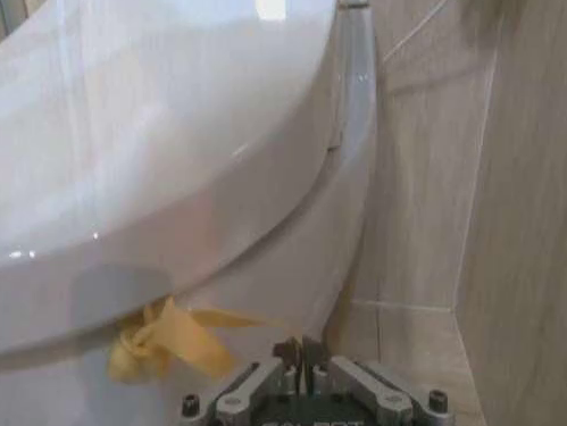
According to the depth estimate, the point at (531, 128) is 0.51 meters from the camera.
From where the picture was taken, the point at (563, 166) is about 0.43 meters away.
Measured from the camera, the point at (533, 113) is 0.51 meters away.
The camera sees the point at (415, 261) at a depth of 0.77 meters.
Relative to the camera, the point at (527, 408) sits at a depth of 0.46 meters.
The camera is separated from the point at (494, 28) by 0.64 meters.
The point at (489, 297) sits 0.61 meters from the camera.
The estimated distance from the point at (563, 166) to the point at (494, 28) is 0.30 meters.
